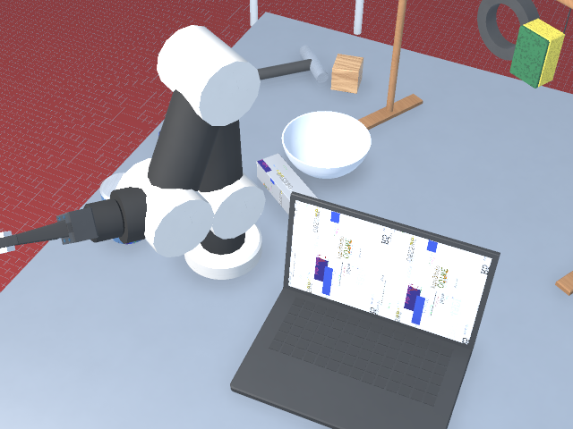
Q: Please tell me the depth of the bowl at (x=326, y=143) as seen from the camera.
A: 5.5 feet
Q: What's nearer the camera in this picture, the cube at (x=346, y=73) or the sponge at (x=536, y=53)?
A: the sponge
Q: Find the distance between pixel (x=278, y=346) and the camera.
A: 4.3 feet
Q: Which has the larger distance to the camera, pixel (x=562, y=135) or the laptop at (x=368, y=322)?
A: pixel (x=562, y=135)
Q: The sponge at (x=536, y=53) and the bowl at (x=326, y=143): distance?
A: 1.6 feet
